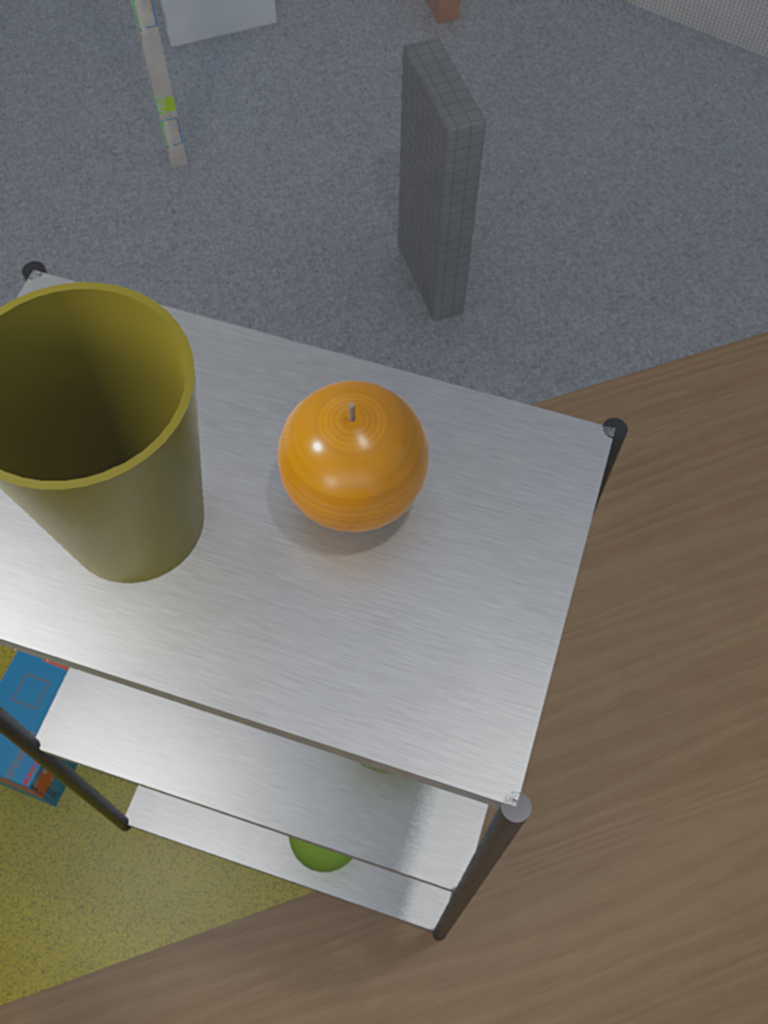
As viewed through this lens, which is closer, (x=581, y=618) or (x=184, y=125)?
(x=581, y=618)

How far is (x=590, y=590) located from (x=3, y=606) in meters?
0.691

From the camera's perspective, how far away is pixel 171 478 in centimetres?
36.0

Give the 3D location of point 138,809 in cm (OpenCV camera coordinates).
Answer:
(-21.5, 26.0, 90.2)

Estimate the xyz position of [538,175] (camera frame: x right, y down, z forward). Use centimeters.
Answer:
(37.5, -81.7, 250.6)

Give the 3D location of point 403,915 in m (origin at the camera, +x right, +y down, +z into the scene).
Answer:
(0.016, 0.338, 0.864)

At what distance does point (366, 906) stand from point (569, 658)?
0.293 meters

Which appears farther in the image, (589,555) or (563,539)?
(589,555)

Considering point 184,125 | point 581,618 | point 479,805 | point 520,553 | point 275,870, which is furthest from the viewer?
point 184,125

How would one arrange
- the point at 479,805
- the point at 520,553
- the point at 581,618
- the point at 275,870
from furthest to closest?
1. the point at 581,618
2. the point at 275,870
3. the point at 479,805
4. the point at 520,553

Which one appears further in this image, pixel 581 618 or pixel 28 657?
pixel 581 618

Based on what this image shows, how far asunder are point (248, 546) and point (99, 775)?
1.887ft

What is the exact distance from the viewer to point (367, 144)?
254.9cm

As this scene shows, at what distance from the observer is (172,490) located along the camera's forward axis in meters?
0.368

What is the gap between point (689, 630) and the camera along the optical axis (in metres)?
0.993

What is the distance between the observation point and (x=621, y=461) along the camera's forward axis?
1.077 meters

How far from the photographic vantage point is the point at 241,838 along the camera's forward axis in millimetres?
891

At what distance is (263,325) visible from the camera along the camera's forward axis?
2.298m

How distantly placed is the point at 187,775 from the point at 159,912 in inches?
11.36

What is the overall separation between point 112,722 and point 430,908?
0.352 m

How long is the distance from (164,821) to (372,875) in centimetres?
18.7

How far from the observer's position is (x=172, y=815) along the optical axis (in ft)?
2.952

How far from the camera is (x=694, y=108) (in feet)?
8.571
